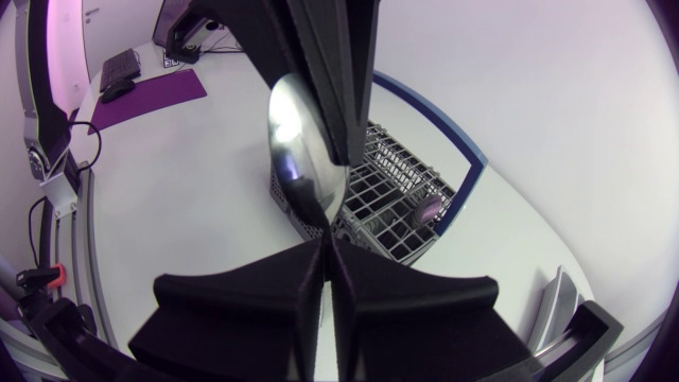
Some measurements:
What's the distance between the spoon at 297,149 and the point at 340,157? Tell me briefly. Answer: Just about 12 millimeters.
Estimate the distance from the camera to the point at 475,297. Tell me briefly. Answer: Depth: 36 millimeters.
Tell me the distance from the viewpoint to the spoon at 297,149. Tell me briefly. Answer: Looks like 57 millimeters.
